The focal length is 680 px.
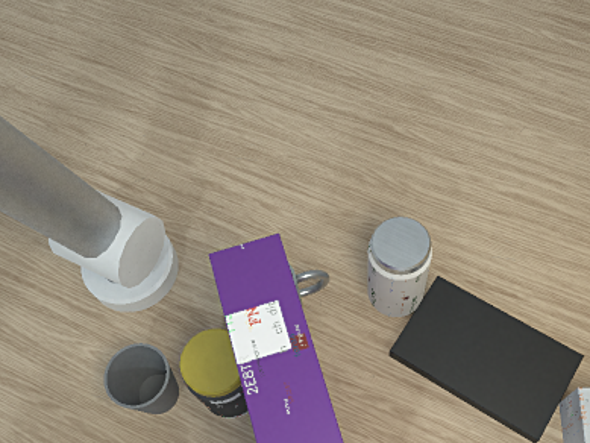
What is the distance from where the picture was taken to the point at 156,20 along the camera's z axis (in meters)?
1.019

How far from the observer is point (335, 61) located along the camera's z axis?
952 millimetres

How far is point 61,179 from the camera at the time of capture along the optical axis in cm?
59.6

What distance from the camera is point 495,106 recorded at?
89.3cm

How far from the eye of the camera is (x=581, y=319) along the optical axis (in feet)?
2.464

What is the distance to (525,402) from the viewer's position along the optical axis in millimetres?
695

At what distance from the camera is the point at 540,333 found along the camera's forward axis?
2.388 ft

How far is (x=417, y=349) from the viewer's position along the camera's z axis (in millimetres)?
732

